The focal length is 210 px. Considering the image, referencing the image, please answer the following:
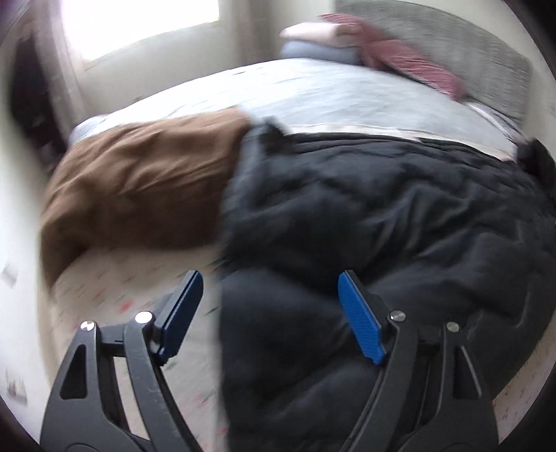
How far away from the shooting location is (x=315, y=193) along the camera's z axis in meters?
0.130

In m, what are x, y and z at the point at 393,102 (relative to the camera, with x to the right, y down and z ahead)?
(0.363, -0.352, 0.487)

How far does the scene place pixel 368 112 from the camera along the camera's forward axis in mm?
416

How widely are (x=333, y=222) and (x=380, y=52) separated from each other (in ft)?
4.872

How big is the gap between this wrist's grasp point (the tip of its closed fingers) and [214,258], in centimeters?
7.9

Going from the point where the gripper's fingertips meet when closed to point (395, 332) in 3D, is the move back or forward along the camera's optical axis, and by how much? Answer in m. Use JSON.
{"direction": "back", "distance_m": 0.074}

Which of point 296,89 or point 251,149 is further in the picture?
point 296,89

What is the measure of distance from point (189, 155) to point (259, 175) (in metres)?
0.106

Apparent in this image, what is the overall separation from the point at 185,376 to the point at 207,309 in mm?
58

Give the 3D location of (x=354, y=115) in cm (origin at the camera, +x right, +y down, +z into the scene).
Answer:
(18.1, -22.7, 39.8)

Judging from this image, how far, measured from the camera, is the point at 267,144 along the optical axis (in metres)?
0.175

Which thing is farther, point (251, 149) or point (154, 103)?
point (154, 103)

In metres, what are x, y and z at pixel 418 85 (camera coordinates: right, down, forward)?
(0.810, -0.744, 0.782)

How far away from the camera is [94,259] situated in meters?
0.178

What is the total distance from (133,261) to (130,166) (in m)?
0.100

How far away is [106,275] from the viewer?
0.167 m

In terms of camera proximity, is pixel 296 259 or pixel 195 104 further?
pixel 195 104

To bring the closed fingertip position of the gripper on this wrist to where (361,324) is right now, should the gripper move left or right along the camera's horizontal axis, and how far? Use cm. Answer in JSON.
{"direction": "right", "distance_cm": 3.6}

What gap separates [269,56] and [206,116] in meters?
2.246

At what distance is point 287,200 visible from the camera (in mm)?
127

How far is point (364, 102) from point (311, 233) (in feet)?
1.722

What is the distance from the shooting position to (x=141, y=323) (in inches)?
2.38

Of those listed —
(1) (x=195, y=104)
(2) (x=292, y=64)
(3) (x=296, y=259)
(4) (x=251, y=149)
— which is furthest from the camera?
(2) (x=292, y=64)

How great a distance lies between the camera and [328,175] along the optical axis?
0.143 metres

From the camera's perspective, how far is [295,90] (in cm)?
53.4

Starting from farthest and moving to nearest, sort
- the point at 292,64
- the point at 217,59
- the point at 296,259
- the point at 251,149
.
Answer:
1. the point at 217,59
2. the point at 292,64
3. the point at 251,149
4. the point at 296,259

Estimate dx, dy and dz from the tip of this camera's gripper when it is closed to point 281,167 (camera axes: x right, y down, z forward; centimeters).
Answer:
(0.8, -7.2, 1.6)
